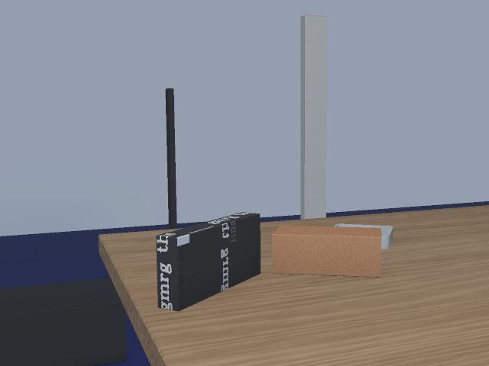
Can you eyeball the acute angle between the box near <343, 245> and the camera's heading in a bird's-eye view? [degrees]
77°
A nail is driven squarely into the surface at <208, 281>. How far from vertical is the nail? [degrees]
90°
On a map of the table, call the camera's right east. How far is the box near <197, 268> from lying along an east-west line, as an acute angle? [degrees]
58°
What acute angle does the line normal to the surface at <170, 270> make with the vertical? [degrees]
90°
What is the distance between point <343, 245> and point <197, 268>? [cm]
17cm
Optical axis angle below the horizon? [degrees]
7°
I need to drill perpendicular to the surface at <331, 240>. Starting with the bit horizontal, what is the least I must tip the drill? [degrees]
1°
